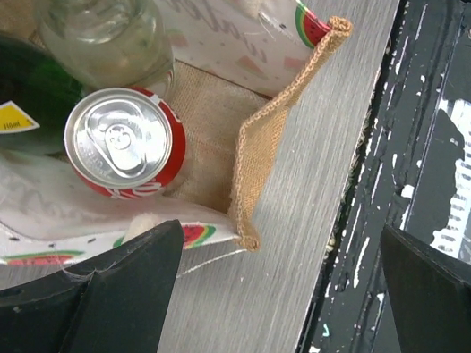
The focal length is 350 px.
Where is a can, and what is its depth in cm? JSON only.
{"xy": [125, 139], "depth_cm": 18.5}
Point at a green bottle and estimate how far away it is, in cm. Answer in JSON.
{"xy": [39, 95], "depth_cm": 19.2}
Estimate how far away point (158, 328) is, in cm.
12.4
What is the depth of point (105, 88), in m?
0.20
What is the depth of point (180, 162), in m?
0.21
